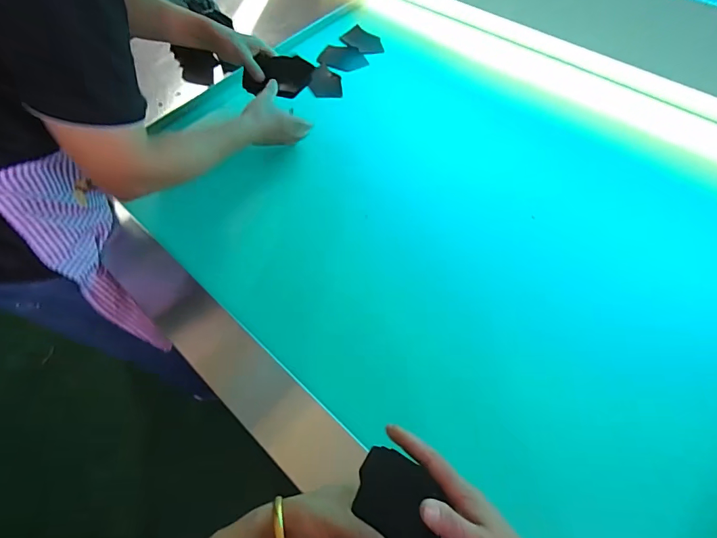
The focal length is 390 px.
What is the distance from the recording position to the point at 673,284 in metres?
0.739

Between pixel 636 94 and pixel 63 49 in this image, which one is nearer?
pixel 63 49

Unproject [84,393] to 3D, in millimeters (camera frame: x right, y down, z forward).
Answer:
(-1049, 477, 1508)

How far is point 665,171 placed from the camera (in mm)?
772

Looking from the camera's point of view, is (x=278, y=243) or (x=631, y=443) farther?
(x=278, y=243)

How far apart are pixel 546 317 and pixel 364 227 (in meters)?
0.448

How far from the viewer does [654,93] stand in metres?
0.945

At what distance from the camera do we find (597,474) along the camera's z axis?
687mm

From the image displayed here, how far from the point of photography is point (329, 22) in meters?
1.138

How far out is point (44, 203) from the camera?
59.3 centimetres

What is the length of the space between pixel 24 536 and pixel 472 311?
5.346 ft

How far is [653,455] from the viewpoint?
0.637 metres

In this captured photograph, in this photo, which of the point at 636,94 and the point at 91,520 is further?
the point at 91,520

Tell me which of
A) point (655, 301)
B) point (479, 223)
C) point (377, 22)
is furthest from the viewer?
point (377, 22)

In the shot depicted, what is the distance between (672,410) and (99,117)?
961 mm

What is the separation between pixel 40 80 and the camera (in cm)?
45.2

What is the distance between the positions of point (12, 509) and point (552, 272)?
1.837 metres

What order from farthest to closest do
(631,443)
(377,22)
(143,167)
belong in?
(377,22)
(631,443)
(143,167)

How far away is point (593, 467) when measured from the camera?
2.286 feet

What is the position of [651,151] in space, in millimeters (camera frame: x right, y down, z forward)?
(580, -233, 782)

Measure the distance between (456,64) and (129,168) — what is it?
2.745ft

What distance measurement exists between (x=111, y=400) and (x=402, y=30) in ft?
5.434

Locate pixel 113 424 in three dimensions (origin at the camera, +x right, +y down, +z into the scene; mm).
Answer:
(-943, 598, 1520)
